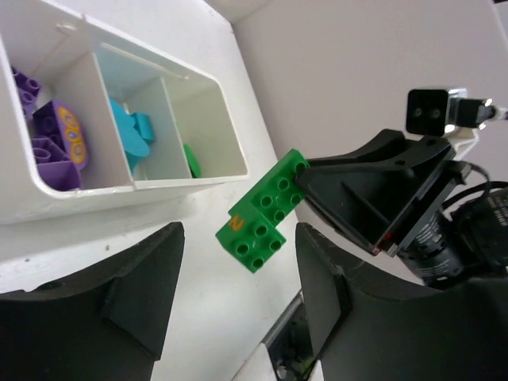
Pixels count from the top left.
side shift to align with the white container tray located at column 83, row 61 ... Left 0.144m
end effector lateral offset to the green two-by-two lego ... Right 0.003m
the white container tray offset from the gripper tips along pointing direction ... 0.179m
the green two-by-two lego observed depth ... 0.192m
